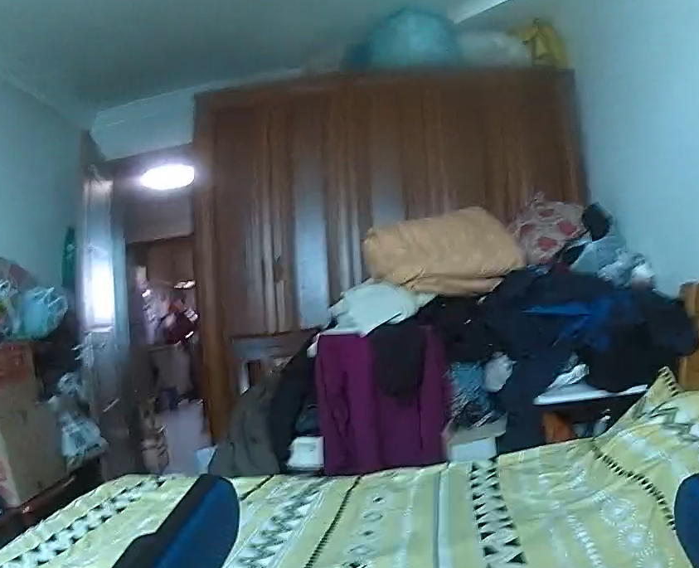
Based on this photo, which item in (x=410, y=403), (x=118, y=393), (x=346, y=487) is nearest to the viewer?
(x=346, y=487)

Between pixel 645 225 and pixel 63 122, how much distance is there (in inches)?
128.92

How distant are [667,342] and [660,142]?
2.409 feet

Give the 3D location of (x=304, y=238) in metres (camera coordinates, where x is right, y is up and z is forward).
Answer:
(-0.211, 0.213, 2.364)

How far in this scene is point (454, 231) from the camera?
1993 millimetres

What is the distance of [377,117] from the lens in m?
2.358

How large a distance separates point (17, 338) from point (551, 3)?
3004 mm

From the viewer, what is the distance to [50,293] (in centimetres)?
221.8

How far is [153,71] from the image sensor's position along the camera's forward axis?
268.3 cm

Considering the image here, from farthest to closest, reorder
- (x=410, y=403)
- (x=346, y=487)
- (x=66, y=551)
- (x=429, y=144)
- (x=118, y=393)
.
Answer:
(x=118, y=393) → (x=429, y=144) → (x=410, y=403) → (x=346, y=487) → (x=66, y=551)

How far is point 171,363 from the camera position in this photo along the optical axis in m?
5.526

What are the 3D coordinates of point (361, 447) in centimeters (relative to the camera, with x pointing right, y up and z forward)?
(3.0, -55.7, 168.5)

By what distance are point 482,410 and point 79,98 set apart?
2.966m

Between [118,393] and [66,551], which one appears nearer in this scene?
[66,551]

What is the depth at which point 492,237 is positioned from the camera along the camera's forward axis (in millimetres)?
1994

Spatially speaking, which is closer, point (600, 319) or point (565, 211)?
point (600, 319)

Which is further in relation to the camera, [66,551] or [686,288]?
[686,288]

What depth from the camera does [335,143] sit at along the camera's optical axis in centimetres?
237.4

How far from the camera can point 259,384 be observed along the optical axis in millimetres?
2201

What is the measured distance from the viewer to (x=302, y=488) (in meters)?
1.372

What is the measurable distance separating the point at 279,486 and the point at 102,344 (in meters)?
1.673

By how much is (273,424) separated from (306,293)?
0.672m

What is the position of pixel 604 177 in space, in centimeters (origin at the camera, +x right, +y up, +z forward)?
(112.8, 50.9, 206.2)
